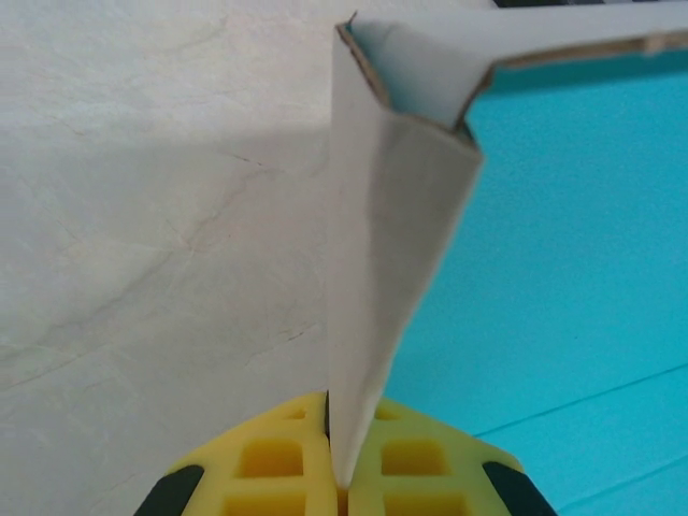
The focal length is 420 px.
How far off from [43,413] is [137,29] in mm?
254

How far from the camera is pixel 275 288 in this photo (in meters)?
0.217

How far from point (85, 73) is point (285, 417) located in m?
0.277

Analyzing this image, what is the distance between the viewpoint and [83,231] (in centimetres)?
21.0

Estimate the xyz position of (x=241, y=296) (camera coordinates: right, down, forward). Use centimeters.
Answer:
(-4.8, 1.8, 21.1)

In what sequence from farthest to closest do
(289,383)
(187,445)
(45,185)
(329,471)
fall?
(45,185), (289,383), (187,445), (329,471)

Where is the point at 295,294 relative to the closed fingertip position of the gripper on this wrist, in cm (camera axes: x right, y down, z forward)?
(-2.3, -1.7, 12.5)

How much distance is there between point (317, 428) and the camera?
72 millimetres

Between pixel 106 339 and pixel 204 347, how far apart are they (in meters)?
0.043

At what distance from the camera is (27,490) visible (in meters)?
0.156

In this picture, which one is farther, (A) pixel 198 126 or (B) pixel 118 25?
(B) pixel 118 25

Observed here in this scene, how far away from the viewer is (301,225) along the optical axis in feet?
0.786

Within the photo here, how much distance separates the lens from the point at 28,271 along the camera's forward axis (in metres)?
0.195

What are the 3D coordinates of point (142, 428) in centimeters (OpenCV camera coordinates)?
(-8.1, 7.0, 17.4)

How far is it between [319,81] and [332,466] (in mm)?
290

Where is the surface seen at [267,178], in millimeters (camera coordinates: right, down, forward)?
(-42, -48, 251)

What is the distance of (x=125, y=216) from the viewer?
219mm

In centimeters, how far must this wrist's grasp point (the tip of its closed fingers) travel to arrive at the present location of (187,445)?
11.1

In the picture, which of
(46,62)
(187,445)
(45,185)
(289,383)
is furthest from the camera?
(46,62)

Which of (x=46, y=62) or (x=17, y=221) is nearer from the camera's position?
(x=17, y=221)

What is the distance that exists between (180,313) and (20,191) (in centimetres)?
10.7

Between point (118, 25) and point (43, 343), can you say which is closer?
point (43, 343)

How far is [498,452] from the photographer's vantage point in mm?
64

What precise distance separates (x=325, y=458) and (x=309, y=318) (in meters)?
0.151

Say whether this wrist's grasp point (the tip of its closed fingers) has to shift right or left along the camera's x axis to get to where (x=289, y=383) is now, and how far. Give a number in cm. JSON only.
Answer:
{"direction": "left", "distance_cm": 2.3}

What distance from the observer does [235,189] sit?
24.3cm

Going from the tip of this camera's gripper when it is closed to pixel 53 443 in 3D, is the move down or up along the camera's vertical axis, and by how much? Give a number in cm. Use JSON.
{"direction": "down", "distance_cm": 3.7}
